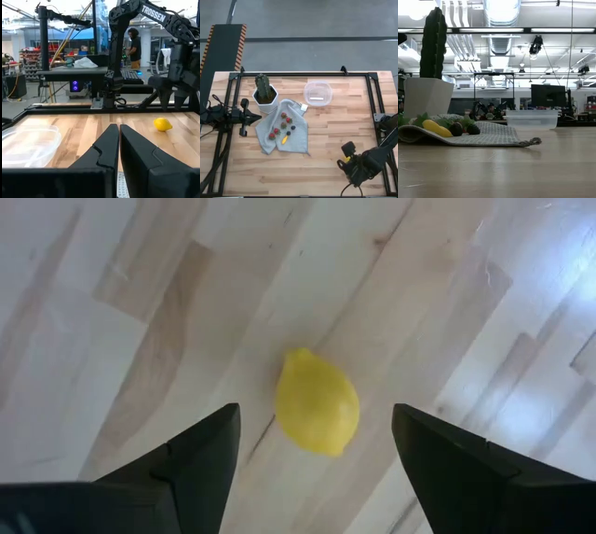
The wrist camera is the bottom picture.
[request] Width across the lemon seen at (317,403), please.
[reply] 4.4 cm
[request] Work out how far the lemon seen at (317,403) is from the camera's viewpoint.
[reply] 14.6 cm
